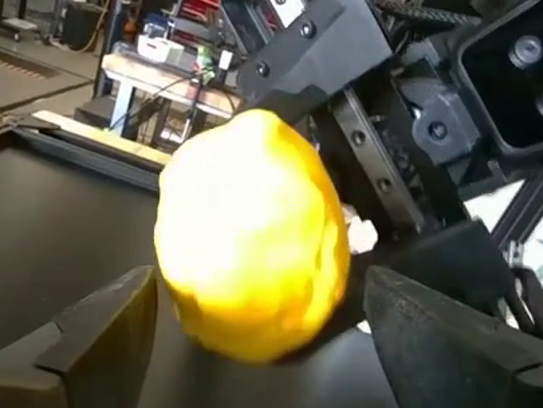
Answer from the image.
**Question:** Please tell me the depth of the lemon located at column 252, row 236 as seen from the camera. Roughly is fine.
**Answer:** 10 centimeters.

